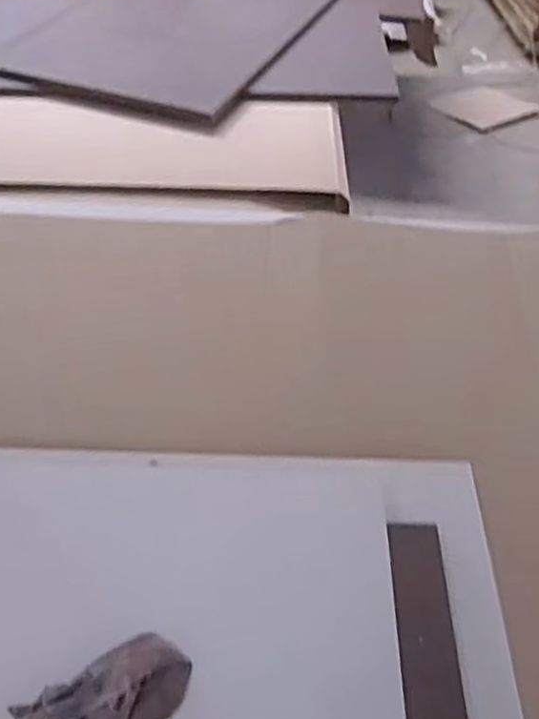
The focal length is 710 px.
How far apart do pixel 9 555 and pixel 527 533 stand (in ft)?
1.793

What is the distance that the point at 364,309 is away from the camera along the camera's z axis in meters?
0.887

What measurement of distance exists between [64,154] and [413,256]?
0.818 metres

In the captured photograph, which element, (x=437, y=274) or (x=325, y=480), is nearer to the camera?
(x=325, y=480)

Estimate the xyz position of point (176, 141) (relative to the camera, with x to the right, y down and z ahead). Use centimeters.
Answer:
(-17.7, -40.7, 136.2)

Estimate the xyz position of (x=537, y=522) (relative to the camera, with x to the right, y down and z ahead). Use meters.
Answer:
(0.292, 0.179, 0.765)

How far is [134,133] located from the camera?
4.531ft

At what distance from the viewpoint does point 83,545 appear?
0.709m

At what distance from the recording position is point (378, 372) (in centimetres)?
87.2

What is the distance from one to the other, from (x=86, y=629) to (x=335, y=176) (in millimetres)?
872

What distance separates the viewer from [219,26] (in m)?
1.964

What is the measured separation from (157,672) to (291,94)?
1.185m

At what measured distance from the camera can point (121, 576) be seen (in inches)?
27.55

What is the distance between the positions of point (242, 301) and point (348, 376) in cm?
16.9

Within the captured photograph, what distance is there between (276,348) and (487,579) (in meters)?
0.379

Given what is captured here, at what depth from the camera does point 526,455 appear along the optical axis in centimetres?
79.7

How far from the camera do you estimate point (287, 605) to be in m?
0.650

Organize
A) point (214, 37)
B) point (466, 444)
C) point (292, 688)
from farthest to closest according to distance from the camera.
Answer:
point (214, 37) > point (466, 444) > point (292, 688)

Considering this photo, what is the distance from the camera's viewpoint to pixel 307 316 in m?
0.908

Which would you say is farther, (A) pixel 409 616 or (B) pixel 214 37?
(B) pixel 214 37

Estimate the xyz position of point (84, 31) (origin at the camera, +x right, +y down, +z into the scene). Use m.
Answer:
(-0.456, -0.801, 1.794)

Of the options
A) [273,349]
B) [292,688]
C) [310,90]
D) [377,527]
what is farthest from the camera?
[310,90]

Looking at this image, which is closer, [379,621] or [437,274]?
[379,621]
